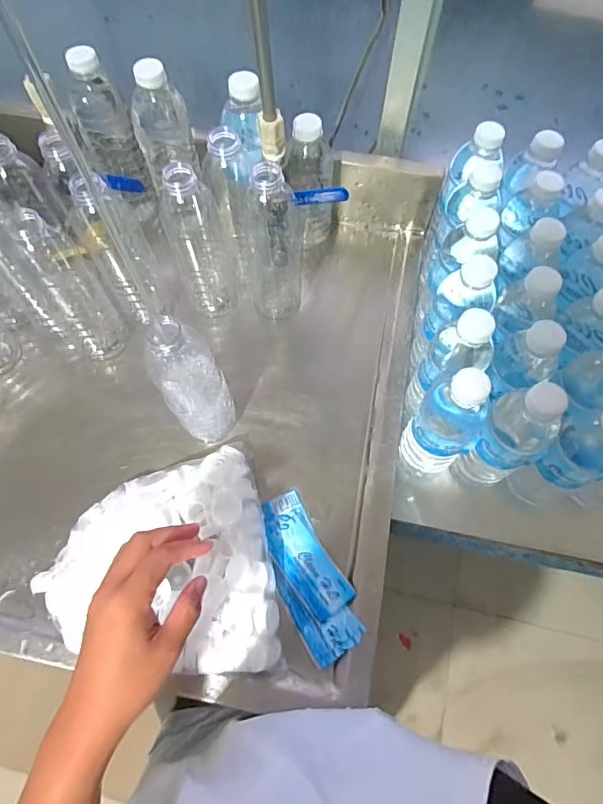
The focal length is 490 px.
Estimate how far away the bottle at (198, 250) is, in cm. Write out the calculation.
Opposite edges: (173, 162), (220, 317)
Physical size ~ 18.5 cm
Size in pixels = sqrt((220 - 173)**2 + (317 - 162)**2) = 162 px
Distance from the camera = focal length * physical size / size in pixels = 490 * 18.5 / 162 = 56.0 cm
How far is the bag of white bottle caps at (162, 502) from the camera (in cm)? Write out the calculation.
Opposite edges: (29, 585), (276, 584)
Physical size ~ 24.4 cm
Size in pixels = sqrt((276 - 29)**2 + (585 - 584)**2) = 247 px
Distance from the camera = focal length * physical size / size in pixels = 490 * 24.4 / 247 = 48.4 cm
